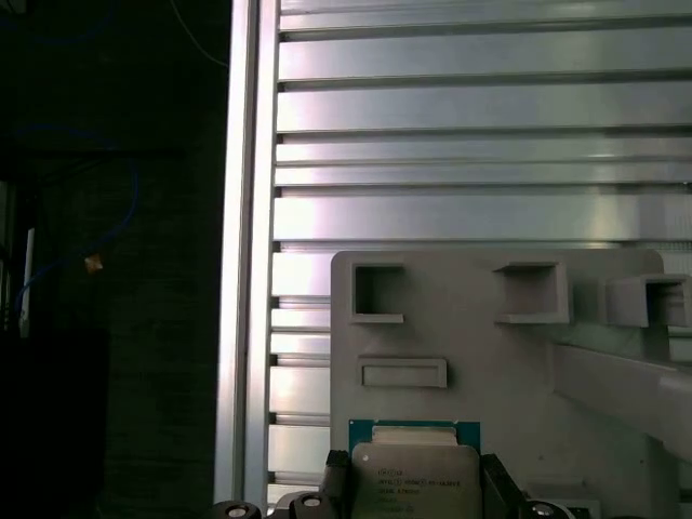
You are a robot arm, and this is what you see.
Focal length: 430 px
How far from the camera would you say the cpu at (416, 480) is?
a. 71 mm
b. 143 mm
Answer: b.
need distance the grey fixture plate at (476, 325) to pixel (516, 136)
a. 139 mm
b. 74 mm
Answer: a.
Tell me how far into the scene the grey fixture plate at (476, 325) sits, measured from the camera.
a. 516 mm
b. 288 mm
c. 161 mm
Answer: b.
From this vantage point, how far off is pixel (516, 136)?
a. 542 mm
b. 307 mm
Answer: b.
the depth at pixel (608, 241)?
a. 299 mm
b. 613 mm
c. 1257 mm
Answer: a.
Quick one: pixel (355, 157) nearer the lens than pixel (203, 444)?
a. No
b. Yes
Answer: b.
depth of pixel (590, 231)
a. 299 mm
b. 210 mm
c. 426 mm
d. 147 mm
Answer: a.
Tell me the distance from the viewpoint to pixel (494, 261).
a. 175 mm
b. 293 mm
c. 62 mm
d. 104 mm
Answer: b.
